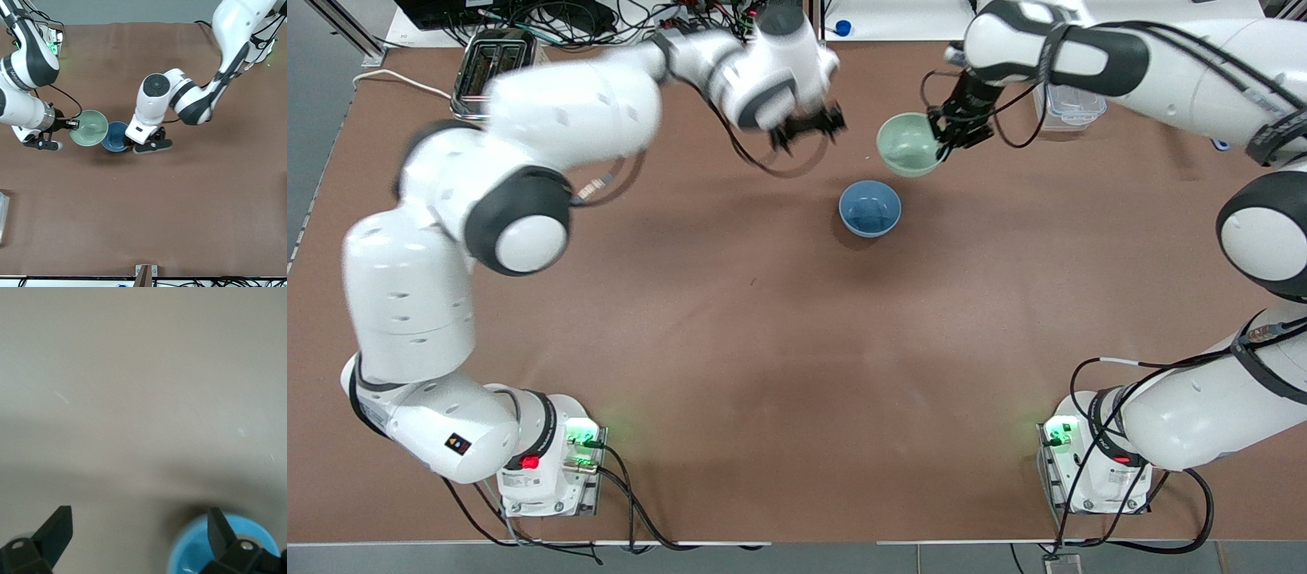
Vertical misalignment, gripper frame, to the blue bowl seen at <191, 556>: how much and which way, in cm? 9.8 cm down
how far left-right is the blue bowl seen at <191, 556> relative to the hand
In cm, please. 5.6 cm to the right
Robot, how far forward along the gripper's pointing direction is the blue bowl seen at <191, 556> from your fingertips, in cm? ~10.9 cm
